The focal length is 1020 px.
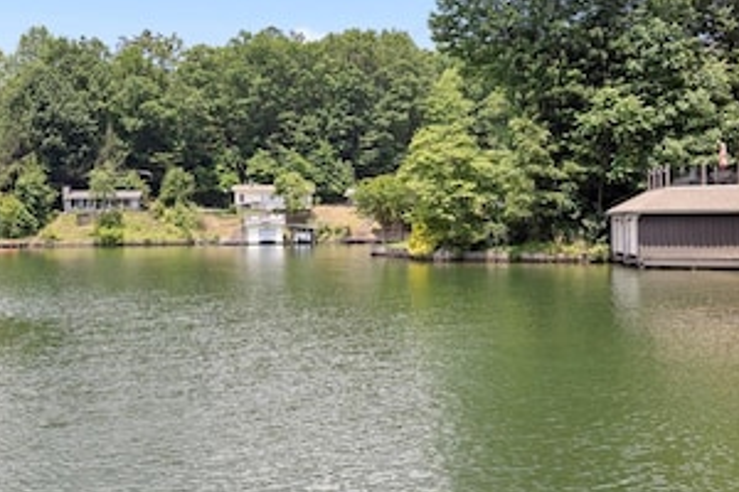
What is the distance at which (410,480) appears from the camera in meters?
11.5

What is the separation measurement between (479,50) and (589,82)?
20.3 ft

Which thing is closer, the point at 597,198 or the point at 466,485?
the point at 466,485

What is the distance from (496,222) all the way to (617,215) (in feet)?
24.5

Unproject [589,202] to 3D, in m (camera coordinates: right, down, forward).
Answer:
(11.79, -2.23, 56.23)

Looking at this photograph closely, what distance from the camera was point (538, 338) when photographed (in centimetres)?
2375

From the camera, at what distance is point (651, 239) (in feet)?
158

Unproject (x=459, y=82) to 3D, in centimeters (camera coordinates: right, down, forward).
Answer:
(610, -1118, 7197)

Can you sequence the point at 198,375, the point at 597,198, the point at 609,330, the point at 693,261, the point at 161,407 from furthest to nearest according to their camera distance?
the point at 597,198, the point at 693,261, the point at 609,330, the point at 198,375, the point at 161,407

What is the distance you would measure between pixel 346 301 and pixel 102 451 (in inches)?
874

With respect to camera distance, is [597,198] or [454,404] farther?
[597,198]

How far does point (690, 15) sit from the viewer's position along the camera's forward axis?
55.4 metres

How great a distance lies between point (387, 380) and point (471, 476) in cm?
667

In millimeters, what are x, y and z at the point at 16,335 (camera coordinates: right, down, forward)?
(-8820, 2238, 24811)

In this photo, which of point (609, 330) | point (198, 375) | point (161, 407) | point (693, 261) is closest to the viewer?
point (161, 407)

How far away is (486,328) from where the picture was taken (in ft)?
85.3

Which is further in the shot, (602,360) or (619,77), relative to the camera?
(619,77)

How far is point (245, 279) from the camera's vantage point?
4691 centimetres

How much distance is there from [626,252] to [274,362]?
1288 inches

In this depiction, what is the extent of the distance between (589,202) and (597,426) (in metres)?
43.2

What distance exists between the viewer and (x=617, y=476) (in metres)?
11.7

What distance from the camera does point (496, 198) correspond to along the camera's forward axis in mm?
55219

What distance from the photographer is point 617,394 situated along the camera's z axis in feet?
54.2
